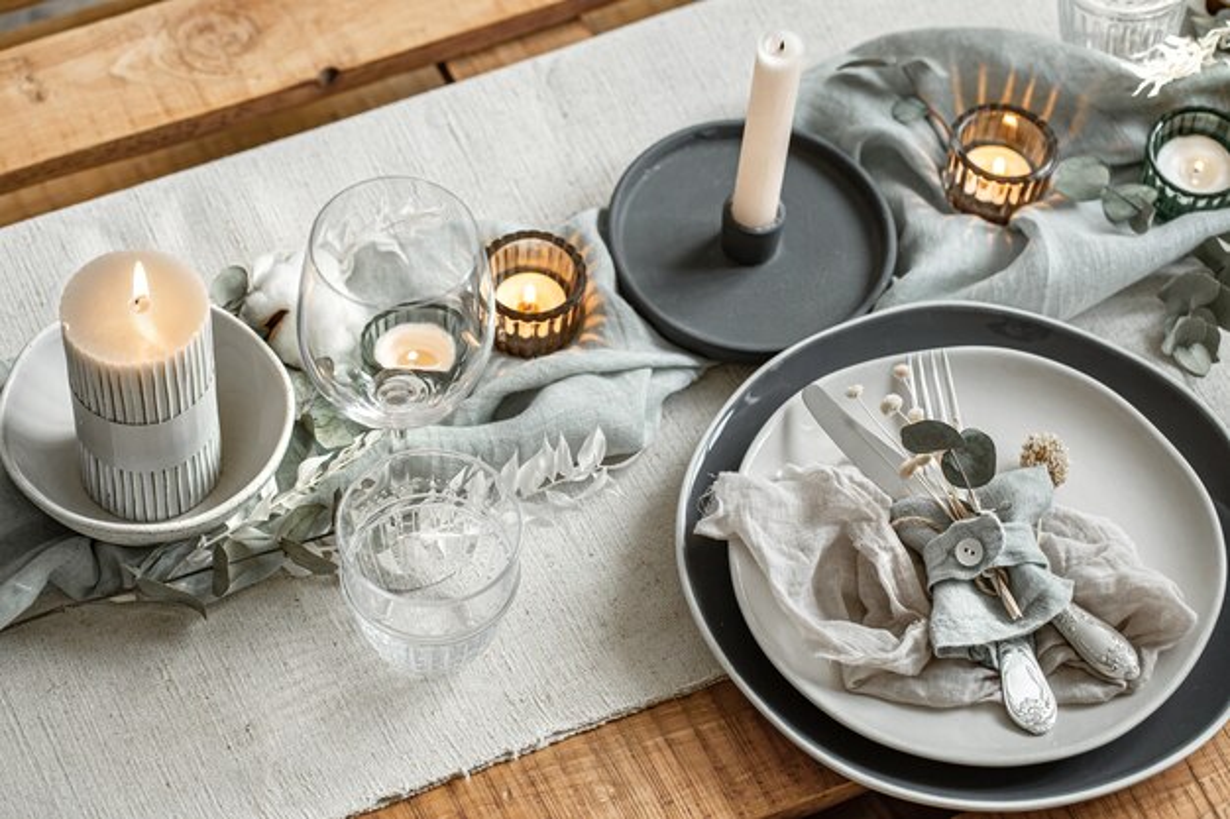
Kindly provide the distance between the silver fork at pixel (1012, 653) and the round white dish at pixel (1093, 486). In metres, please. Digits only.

0.127

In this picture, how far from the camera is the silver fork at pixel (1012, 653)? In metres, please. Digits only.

1.326

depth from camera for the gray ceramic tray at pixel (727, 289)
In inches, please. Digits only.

59.0

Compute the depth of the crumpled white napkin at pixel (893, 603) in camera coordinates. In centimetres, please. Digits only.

133.3

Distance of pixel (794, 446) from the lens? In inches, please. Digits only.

55.7

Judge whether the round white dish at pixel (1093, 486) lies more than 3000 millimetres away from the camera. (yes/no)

No.

